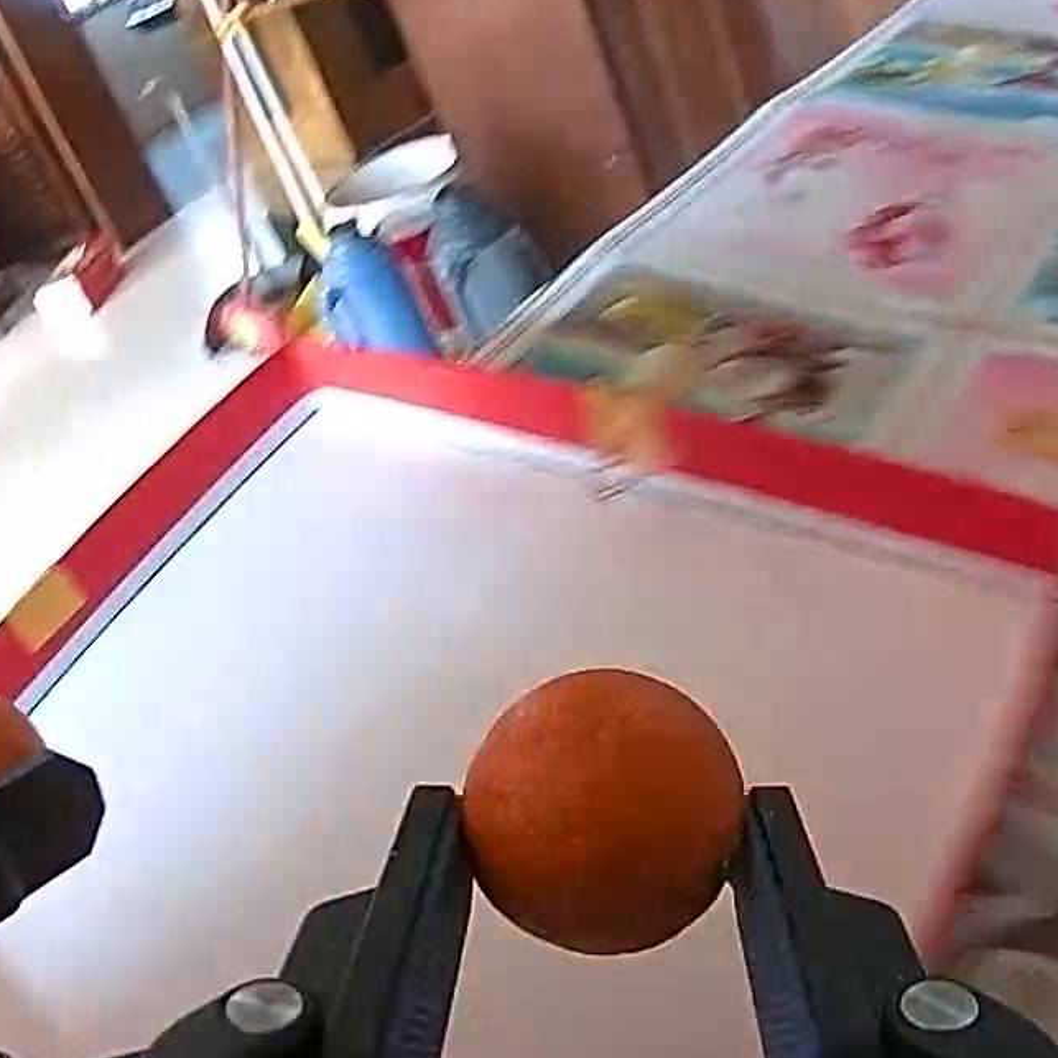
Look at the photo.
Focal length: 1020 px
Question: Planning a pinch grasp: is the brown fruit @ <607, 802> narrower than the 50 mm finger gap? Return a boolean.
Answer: true

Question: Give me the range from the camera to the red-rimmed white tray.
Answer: approximately 275 mm

